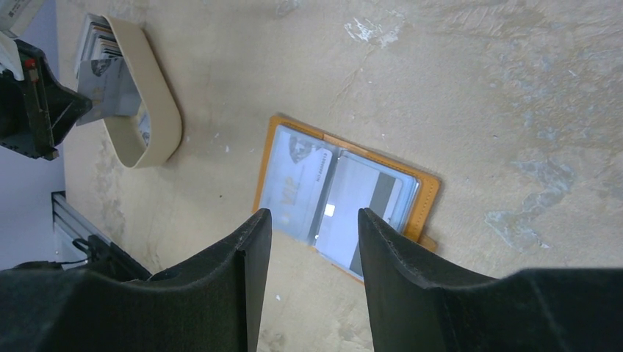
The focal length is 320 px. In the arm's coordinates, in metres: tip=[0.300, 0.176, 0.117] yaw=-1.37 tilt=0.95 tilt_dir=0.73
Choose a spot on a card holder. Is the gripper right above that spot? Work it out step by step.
Card holder: at (325, 177)
Where the gripper would land: (393, 190)
Offset right in the image ≈ -0.057 m
Offset up in the image ≈ 0.005 m
Image right, in the arm's axes = (cos(yaw), sin(yaw)) = (cos(-1.37), sin(-1.37)) = (0.199, -0.980)
Image up, in the arm's axes = (-sin(yaw), cos(yaw)) = (0.980, 0.199)
Move = offset right * image right + offset up * image up = -0.057 * (0.199, -0.980) + 0.005 * (0.980, 0.199) = (-0.006, 0.057) m
Target = tip + move = (0.300, 0.176) + (-0.006, 0.057) = (0.294, 0.233) m
Distance to move = sqrt((-0.006)^2 + 0.057^2) = 0.057 m
Lined up (within 0.02 m)? 0.057 >= 0.02, so no
